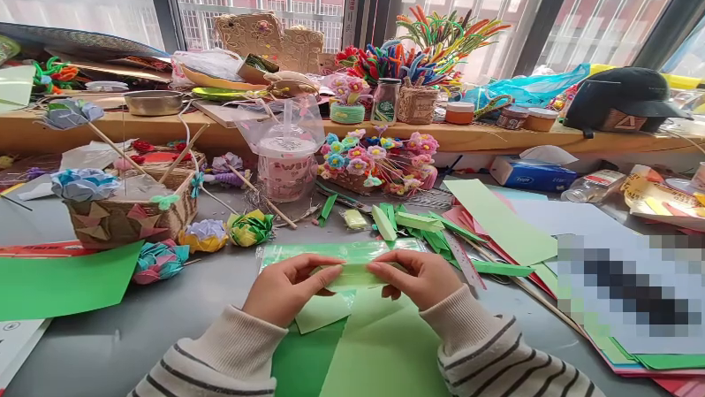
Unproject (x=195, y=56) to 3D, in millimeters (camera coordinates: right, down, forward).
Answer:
(-394, -467, 614)

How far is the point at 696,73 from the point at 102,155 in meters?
1.751

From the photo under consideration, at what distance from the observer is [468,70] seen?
984mm

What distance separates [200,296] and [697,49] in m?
1.847

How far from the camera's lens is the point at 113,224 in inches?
13.69

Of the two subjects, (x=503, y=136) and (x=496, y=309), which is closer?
(x=496, y=309)

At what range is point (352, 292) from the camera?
34.9 cm

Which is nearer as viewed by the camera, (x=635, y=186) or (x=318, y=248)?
(x=318, y=248)

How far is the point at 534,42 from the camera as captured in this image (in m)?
0.960

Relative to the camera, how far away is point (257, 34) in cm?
86.1

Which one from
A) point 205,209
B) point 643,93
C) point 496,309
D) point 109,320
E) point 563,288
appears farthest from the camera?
point 643,93

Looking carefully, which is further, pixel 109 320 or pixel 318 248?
pixel 318 248

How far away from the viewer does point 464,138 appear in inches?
22.93

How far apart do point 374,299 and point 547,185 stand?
52.4 centimetres

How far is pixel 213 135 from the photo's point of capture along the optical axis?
0.548 m

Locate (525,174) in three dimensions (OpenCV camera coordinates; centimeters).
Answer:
(38.2, -7.2, 61.0)

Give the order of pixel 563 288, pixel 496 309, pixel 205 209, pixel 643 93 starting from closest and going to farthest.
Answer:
pixel 496 309
pixel 563 288
pixel 205 209
pixel 643 93

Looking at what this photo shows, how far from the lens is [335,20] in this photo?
2.868 ft

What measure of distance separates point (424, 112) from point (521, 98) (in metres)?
0.278

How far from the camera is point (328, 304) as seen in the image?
334 millimetres

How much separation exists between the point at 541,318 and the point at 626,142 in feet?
2.064

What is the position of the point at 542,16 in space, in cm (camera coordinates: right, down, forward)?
(74.6, -93.3, 89.1)

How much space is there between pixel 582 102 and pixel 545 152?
219 millimetres
